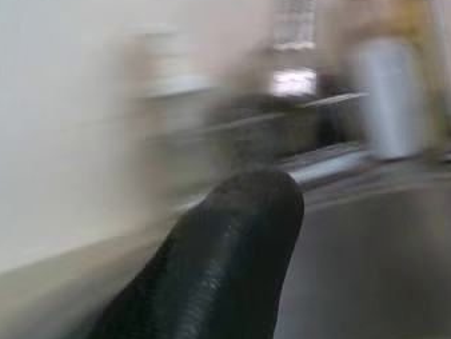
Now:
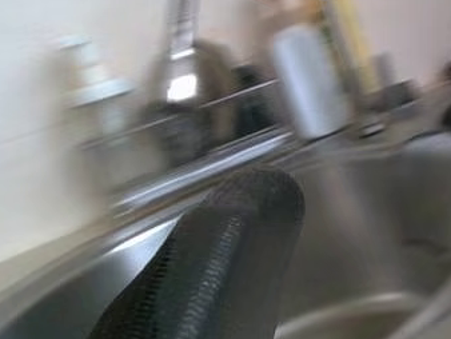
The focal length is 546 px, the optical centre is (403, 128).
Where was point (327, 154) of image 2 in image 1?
[408, 177]
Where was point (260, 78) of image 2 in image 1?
[343, 88]
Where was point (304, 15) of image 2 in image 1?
[395, 28]
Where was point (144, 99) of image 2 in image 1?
[226, 98]
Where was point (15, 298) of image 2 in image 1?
[71, 302]
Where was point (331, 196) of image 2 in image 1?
[412, 225]
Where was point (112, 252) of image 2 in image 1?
hidden
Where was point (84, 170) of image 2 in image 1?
[149, 168]
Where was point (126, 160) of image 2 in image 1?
[195, 162]
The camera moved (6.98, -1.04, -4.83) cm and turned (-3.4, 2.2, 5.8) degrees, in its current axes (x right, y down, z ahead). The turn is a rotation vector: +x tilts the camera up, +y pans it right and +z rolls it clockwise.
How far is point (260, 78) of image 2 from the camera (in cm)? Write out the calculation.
Match in image 1: (343, 88)
Lens distortion: small
Corrected for the turn = (343, 88) rotated by (3.4, -2.2, -5.8) degrees = (316, 62)
Shift in x = 316 - 260 = 56 px
Pixels from centre = 316 - 403 = -87 px
Depth = (focal length * move right - pixels from centre * move ahead) / shift = (546 * 6.98 - (-87) * (-4.83)) / 56 = (3811.08 - 420.21) / 56 = 3390.87 / 56 = 60.6 cm
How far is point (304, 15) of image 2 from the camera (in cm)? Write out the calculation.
Match in image 1: (395, 28)
Lens distortion: small
Corrected for the turn = (395, 28) rotated by (3.4, -2.2, -5.8) degrees = (362, -4)
Shift in x = 362 - 304 = 58 px
Pixels from centre = 362 - 403 = -41 px
Depth = (focal length * move right - pixels from centre * move ahead) / shift = (546 * 6.98 - (-41) * (-4.83)) / 58 = (3811.08 - 198.03) / 58 = 3613.05 / 58 = 62.3 cm
